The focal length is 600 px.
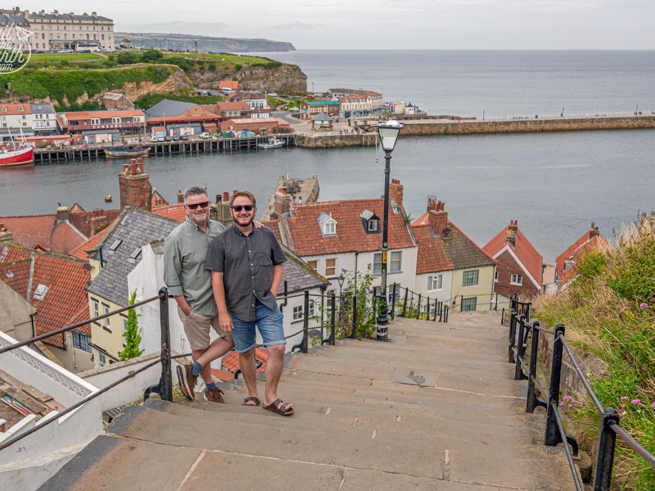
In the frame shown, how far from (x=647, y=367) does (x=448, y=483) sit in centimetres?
238

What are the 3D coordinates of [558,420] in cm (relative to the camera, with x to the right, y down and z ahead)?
(175, 133, 456)

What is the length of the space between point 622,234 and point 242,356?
792 cm

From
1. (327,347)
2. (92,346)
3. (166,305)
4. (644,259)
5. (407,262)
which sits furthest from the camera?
(407,262)

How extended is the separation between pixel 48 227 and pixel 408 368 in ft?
110

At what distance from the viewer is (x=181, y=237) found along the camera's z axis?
226 inches

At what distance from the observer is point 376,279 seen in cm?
2963

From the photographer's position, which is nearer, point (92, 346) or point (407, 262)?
point (92, 346)

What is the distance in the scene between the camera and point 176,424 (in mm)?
4907

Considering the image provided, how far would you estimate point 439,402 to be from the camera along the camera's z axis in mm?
6993

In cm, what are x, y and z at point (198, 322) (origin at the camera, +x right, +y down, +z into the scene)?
(-129, 77, 597)

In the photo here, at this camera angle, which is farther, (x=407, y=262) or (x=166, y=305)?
(x=407, y=262)

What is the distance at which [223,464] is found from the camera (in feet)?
14.0

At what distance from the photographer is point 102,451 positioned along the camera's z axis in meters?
4.38

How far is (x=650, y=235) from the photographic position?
8784 mm

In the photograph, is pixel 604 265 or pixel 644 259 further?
pixel 604 265

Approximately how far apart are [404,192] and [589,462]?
71975 mm

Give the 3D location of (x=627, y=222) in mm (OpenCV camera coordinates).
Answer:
(30960, -2355, 62036)

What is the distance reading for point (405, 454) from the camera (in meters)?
4.54

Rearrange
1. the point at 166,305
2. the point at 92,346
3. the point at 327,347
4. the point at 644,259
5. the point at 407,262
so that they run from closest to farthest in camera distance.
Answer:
the point at 166,305 → the point at 644,259 → the point at 327,347 → the point at 92,346 → the point at 407,262

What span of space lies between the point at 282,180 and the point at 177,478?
238 ft

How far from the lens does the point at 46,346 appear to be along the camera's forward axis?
838 inches

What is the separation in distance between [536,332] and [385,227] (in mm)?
7631
